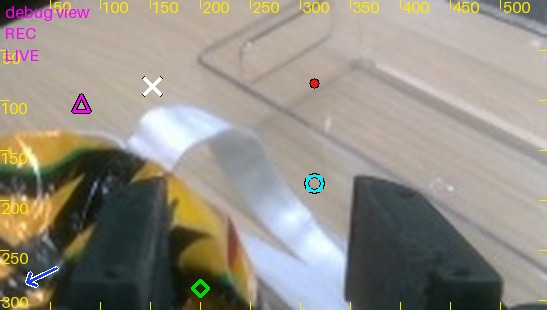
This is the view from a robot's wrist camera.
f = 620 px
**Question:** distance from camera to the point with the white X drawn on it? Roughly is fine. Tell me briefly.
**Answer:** Its depth is about 48 cm.

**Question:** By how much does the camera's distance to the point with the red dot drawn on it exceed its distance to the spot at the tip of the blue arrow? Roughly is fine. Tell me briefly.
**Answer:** Roughly 34 cm farther from the camera.

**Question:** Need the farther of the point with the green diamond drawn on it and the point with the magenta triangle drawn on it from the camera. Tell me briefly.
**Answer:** That would be the point with the magenta triangle drawn on it.

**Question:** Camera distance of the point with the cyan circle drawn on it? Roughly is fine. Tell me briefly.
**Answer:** Looks like 39 cm.

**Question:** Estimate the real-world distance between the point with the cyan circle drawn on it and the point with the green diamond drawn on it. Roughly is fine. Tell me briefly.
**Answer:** ~29 cm

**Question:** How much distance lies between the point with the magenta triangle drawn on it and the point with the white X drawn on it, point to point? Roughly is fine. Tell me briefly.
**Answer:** 6 cm or so.

